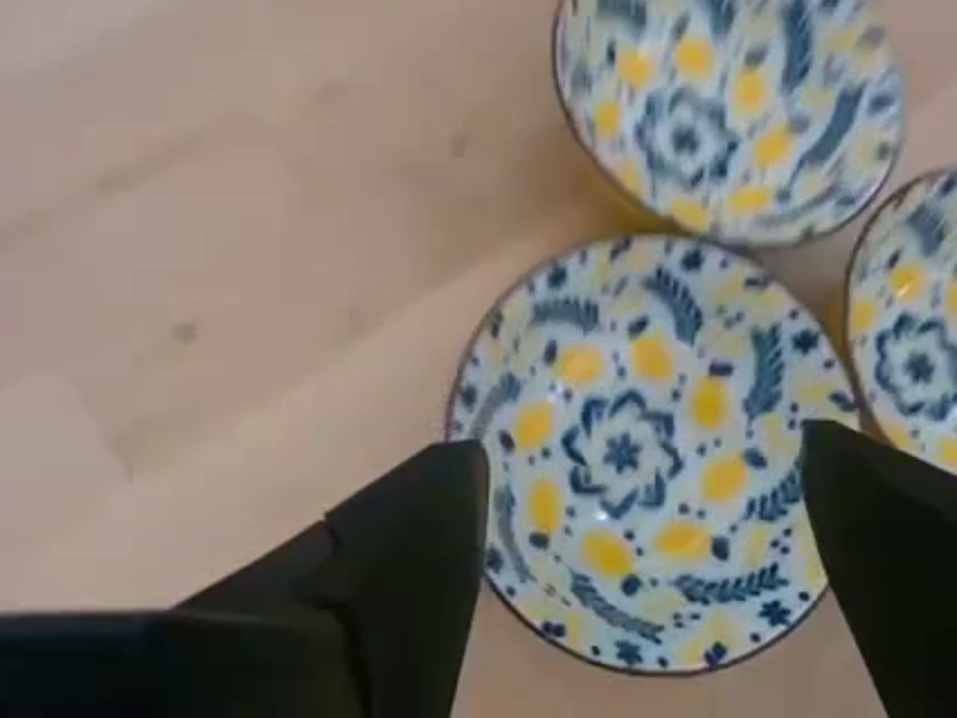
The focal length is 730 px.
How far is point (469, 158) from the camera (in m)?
0.27
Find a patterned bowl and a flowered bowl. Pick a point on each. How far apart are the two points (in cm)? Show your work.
Patterned bowl: at (651, 368), depth ≈ 24.9 cm
Flowered bowl: at (728, 75), depth ≈ 28.0 cm
Gap in the image plane ≈ 11.5 cm
Depth gap = 28.0 - 24.9 = 3.1 cm
Total distance = sqrt(gap in the image plane^2 + depth gap^2) = sqrt(11.5^2 + 3.1^2) = 11.9 cm
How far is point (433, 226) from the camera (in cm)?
26.6
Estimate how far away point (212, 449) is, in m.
0.24
